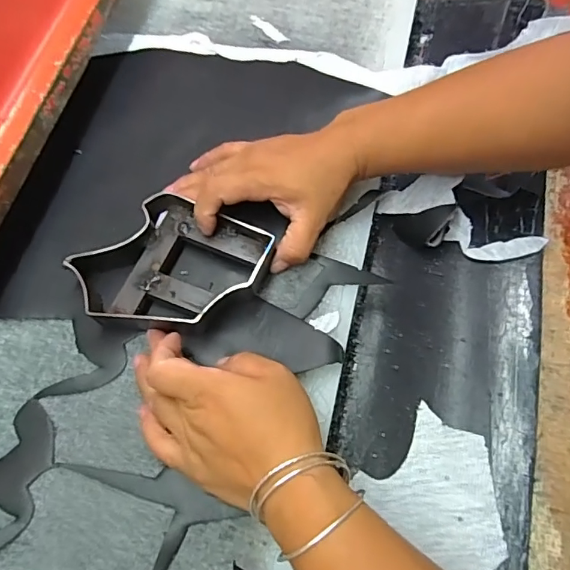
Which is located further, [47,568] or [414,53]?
[414,53]

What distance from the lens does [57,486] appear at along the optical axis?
1.071ft

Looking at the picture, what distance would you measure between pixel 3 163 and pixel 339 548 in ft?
1.145

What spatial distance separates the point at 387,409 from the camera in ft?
1.226

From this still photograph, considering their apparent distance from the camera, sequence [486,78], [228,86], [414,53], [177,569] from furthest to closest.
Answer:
[414,53] → [228,86] → [486,78] → [177,569]

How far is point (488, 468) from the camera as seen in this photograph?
1.114 feet

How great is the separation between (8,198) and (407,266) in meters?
0.331

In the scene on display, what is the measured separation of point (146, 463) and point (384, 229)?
28.1cm

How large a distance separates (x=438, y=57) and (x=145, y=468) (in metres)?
0.507

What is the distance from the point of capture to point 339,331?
1.197 feet

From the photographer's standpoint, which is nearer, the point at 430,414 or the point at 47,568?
the point at 47,568

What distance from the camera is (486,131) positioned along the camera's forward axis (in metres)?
0.349

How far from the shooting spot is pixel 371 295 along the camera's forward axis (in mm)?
415

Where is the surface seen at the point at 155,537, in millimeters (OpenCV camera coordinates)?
(-86, 166, 313)

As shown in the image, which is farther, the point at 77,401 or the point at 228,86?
the point at 228,86

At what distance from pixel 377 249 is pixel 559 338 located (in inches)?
6.42

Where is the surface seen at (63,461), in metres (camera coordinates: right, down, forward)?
(-0.155, 0.124, 0.332)

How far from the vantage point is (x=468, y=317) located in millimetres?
395

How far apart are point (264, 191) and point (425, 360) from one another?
0.615 feet

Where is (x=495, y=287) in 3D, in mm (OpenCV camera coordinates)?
(176, 2, 397)

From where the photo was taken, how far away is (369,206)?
404 millimetres

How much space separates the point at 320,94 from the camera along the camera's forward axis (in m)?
0.470

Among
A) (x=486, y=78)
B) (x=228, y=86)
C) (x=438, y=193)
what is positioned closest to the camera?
(x=486, y=78)
